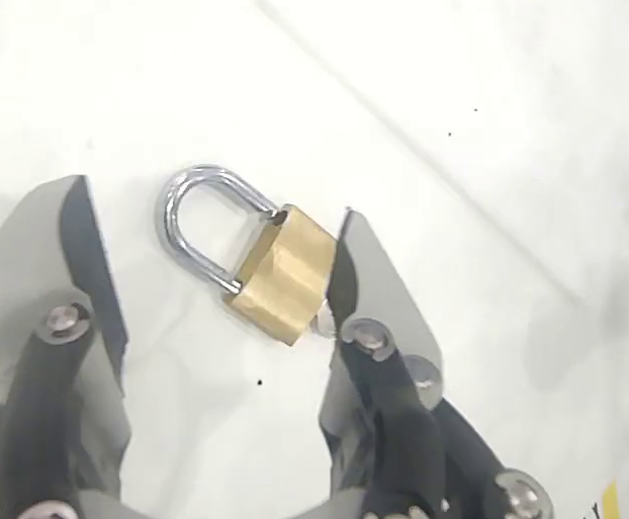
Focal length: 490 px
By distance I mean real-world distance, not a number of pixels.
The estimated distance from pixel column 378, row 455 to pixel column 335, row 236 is 14 cm.
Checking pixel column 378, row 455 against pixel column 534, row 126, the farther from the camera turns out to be pixel column 534, row 126.
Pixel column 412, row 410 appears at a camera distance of 8 cm.
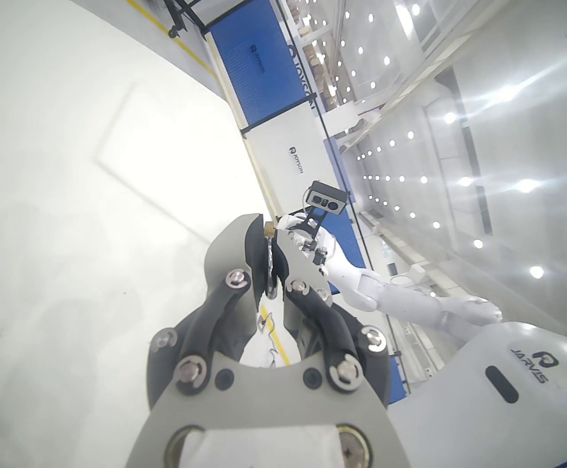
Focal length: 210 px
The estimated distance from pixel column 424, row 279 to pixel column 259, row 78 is 623 cm.
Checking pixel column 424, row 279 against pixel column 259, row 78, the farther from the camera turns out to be pixel column 424, row 279.
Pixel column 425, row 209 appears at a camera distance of 567 cm.
